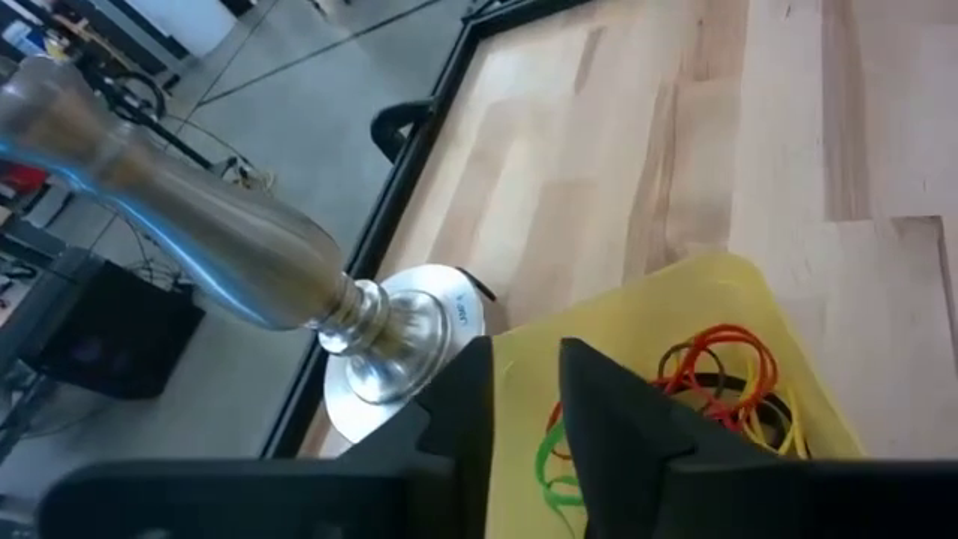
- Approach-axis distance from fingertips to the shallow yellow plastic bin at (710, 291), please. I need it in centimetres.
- Approx. 9.1 cm.
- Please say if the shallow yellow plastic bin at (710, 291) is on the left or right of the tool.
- Easy: right.
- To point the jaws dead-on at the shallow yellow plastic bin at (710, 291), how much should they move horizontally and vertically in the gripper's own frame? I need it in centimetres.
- The gripper should go 8.4 cm to the right and 2.0 cm down.
